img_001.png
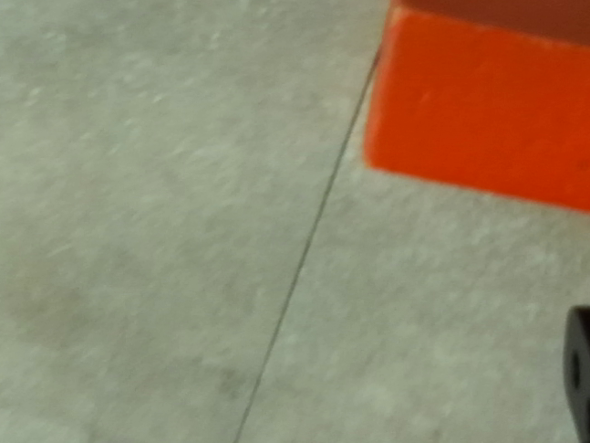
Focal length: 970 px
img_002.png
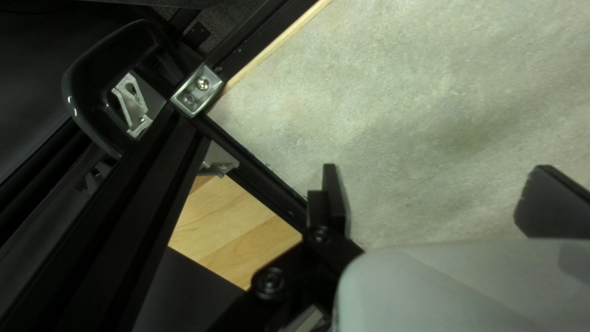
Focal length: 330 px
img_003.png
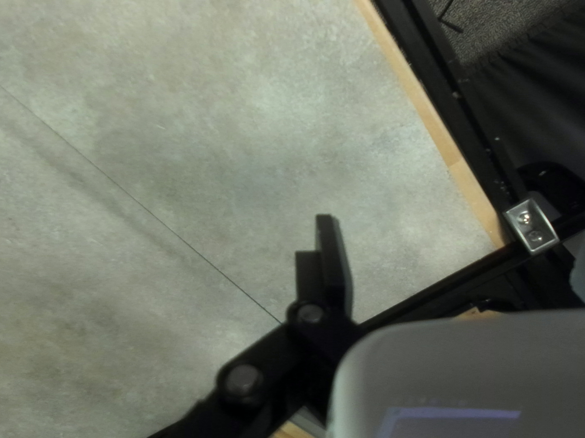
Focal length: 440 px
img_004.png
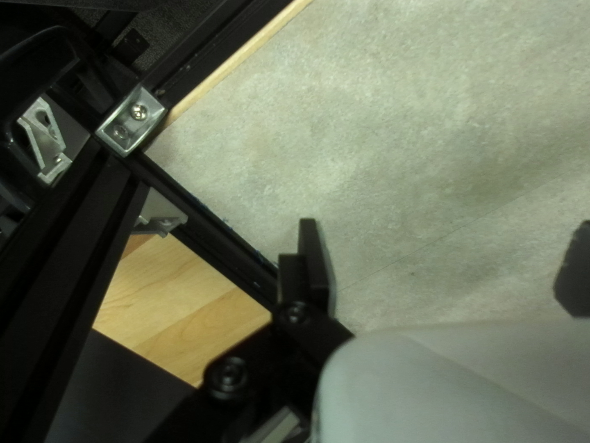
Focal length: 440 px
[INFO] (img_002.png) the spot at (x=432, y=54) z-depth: 22.0 cm
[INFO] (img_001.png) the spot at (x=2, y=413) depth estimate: 20.9 cm
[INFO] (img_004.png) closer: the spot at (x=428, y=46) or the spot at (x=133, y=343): the spot at (x=428, y=46)
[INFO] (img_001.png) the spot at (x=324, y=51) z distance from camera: 16.9 cm
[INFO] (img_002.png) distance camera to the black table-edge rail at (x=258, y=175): 26.8 cm
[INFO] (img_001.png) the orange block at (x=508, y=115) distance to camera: 13.8 cm
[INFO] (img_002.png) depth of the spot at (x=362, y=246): 34.8 cm
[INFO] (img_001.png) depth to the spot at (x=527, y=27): 13.5 cm
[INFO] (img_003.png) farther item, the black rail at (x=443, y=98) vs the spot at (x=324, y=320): the black rail at (x=443, y=98)
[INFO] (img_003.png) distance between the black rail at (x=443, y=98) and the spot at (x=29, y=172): 23.8 cm
